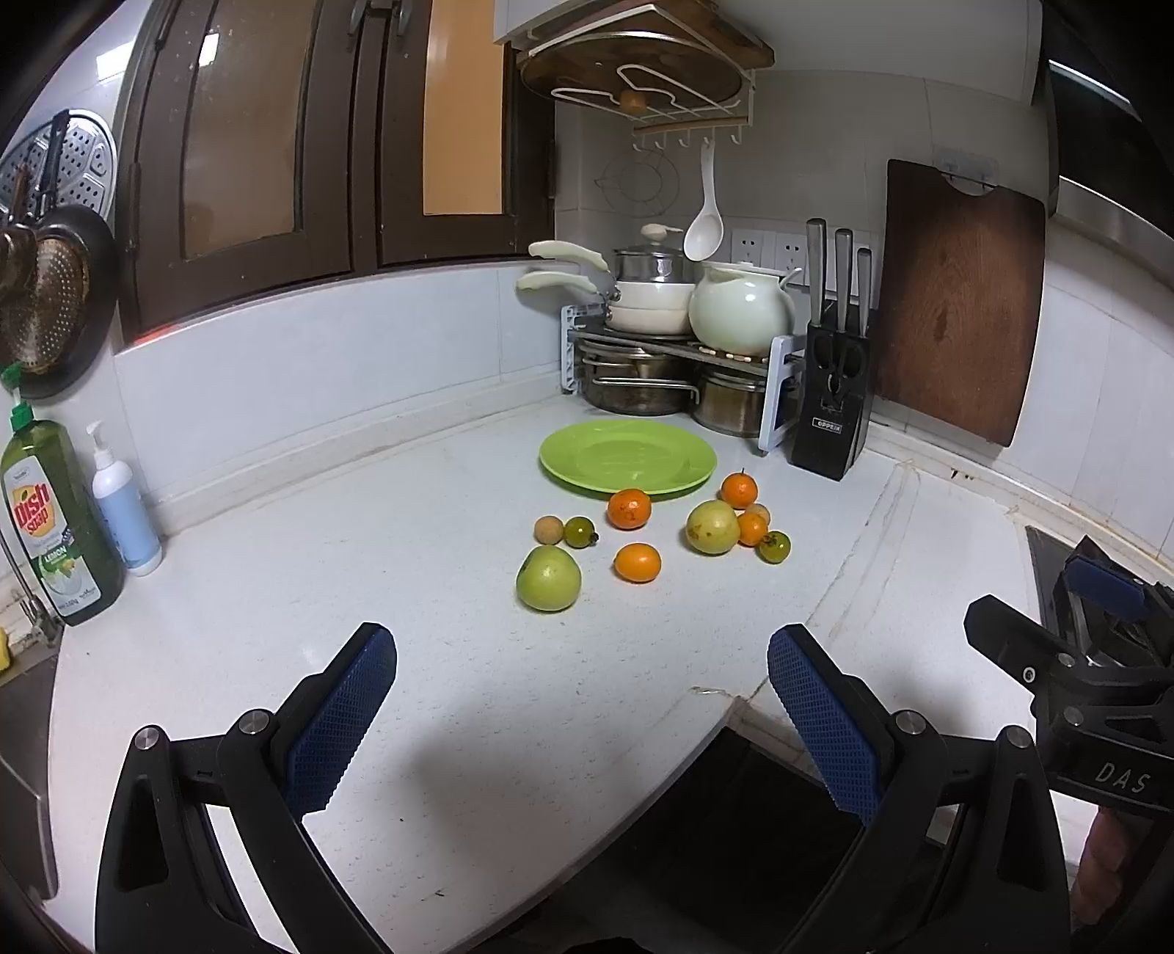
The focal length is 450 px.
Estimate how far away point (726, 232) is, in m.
0.685
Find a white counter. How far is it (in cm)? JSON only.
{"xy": [441, 660], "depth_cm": 29.5}
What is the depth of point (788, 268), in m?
0.633
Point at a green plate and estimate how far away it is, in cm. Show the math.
Pixel: (626, 456)
Edge pixels: (538, 453), (716, 462)
Apparent size = sqrt((716 - 538)**2 + (462 - 453)**2) = 178 px
True size ~ 22.1 cm
Depth = focal length * true size / apparent size = 450 * 22.1 / 178 = 55.9 cm
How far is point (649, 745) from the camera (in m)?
0.240
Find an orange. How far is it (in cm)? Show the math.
Pixel: (636, 561)
Edge pixels: (613, 563), (661, 563)
Apparent size = 661 - 613 = 48 px
True size ~ 3.9 cm
Depth = focal length * true size / apparent size = 450 * 3.9 / 48 = 36.6 cm
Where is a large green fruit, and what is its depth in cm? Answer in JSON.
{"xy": [549, 580], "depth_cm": 32.4}
